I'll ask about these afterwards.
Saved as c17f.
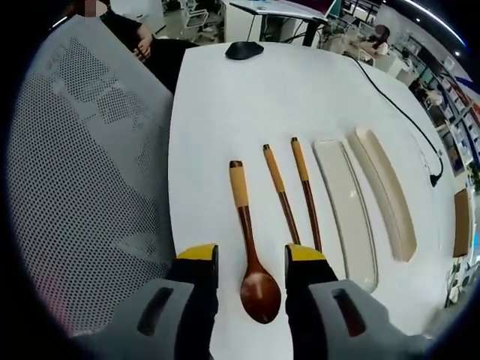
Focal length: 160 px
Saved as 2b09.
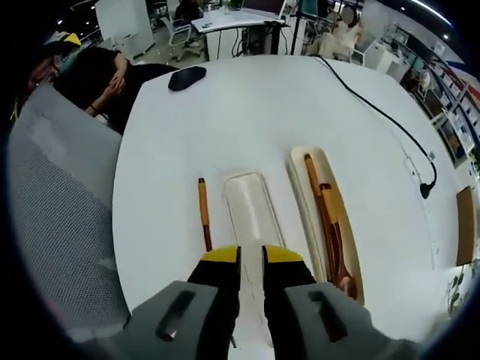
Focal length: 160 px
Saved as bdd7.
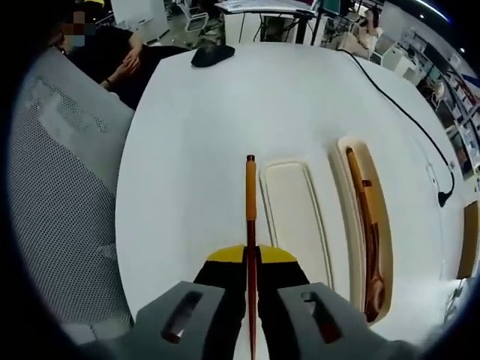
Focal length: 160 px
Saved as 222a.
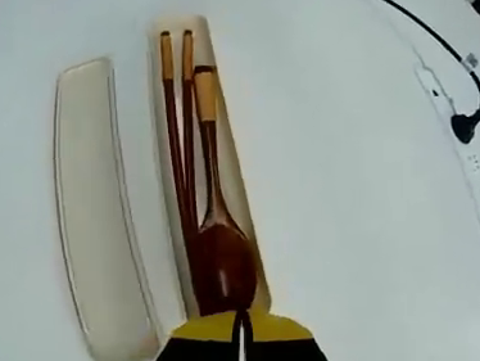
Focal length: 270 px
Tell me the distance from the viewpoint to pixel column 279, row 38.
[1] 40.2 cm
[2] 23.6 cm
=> 2
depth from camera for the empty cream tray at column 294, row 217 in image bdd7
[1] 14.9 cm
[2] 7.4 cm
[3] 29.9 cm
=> 1
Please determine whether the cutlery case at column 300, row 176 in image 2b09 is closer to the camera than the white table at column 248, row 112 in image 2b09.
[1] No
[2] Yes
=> 2
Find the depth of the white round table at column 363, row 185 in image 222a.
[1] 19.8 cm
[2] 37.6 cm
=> 1
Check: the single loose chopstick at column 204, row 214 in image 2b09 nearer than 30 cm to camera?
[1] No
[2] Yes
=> 2
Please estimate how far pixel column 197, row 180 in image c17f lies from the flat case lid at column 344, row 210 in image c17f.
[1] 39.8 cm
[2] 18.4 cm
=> 2
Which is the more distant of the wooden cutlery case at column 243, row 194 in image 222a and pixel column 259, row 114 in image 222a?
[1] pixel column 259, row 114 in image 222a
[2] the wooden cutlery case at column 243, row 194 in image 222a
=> 1
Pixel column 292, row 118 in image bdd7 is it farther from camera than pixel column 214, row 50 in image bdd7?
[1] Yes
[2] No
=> 2
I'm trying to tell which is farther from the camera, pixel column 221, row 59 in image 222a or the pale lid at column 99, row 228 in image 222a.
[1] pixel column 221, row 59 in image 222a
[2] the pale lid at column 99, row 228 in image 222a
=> 1
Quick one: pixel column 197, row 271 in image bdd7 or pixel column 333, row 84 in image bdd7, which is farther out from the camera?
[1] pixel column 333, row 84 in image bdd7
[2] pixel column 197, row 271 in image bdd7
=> 1
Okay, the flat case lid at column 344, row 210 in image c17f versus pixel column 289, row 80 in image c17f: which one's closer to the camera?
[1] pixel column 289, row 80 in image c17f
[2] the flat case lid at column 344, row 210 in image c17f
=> 2
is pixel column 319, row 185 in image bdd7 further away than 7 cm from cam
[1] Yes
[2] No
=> 1
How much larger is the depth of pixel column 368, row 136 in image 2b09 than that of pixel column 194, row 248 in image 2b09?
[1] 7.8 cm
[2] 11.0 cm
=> 1
